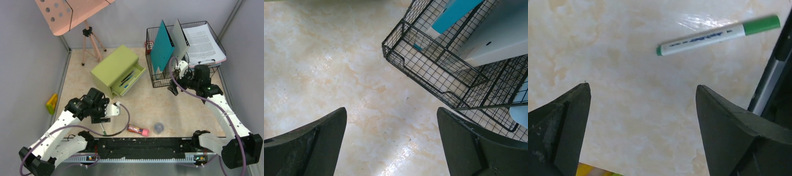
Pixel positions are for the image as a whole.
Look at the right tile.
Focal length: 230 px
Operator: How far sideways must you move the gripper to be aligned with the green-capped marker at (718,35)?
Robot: 77 mm right.
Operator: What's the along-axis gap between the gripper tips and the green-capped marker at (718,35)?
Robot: Approx. 87 mm.
